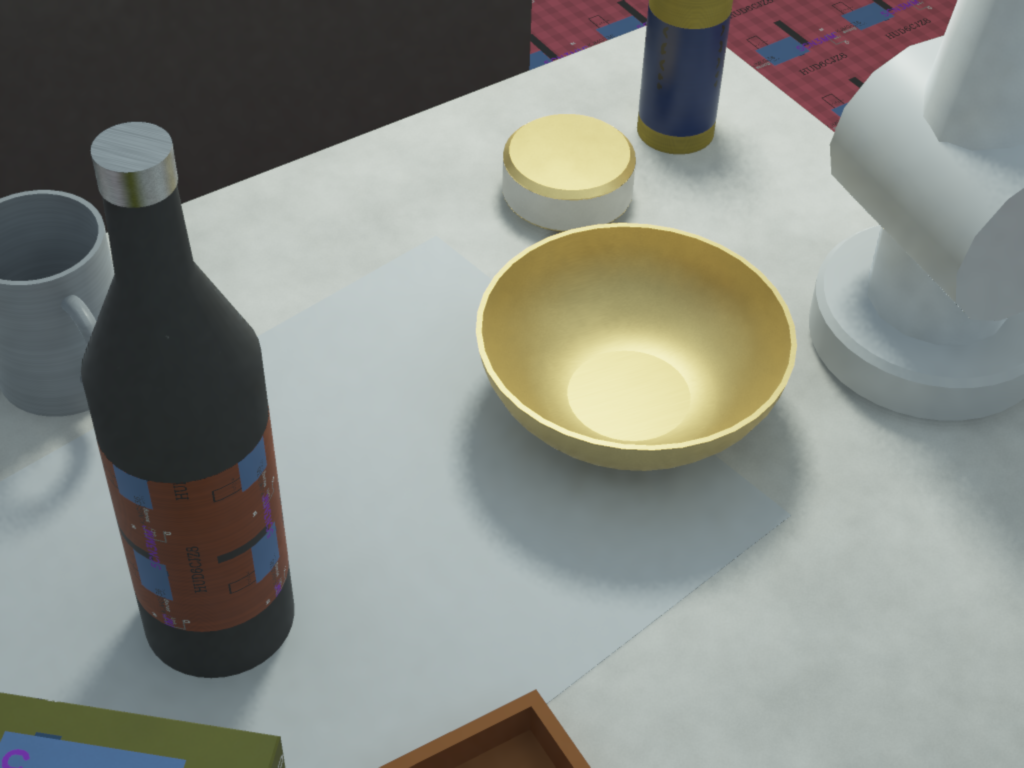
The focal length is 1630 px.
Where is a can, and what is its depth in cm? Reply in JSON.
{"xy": [568, 172], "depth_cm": 102.3}
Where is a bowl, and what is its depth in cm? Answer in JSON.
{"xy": [635, 344], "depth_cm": 96.2}
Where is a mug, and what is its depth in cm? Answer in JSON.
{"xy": [52, 305], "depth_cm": 86.0}
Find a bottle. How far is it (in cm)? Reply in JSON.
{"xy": [183, 428], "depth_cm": 67.1}
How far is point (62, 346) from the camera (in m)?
0.882
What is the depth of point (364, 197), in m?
1.056
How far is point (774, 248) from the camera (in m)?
1.030
